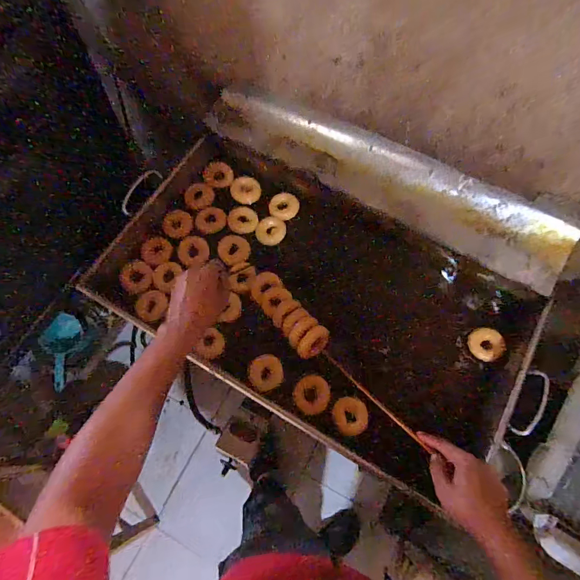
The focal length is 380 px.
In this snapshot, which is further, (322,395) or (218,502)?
(218,502)

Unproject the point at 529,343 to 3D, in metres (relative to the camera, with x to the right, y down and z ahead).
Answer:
(0.470, 0.104, 0.740)

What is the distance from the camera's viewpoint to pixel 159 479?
55.06 inches

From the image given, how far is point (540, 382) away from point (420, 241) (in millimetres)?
362

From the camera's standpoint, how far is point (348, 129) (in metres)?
0.811

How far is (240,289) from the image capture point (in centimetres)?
83.0

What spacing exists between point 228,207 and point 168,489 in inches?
43.47

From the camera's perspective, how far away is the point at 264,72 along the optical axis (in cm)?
82.3

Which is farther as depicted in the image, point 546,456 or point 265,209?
point 265,209

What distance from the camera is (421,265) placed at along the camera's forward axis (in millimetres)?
860

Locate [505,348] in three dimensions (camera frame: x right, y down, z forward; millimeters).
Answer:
(439, 118, 770)

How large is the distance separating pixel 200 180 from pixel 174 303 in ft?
1.035

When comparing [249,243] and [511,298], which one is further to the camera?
[249,243]

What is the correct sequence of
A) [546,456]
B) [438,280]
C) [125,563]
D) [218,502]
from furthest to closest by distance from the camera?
1. [218,502]
2. [125,563]
3. [438,280]
4. [546,456]

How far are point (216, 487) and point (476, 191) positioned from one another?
134.1 centimetres

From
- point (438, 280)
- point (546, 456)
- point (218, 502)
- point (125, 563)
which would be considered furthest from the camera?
point (218, 502)

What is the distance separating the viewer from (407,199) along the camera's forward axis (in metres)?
0.834

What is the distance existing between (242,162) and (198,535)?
1331mm

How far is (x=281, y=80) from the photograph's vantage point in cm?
80.5

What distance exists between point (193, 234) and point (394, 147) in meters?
0.486

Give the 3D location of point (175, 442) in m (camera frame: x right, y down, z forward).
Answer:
(-0.438, 0.583, 1.448)

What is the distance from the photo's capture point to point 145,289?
810mm

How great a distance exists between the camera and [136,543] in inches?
51.22
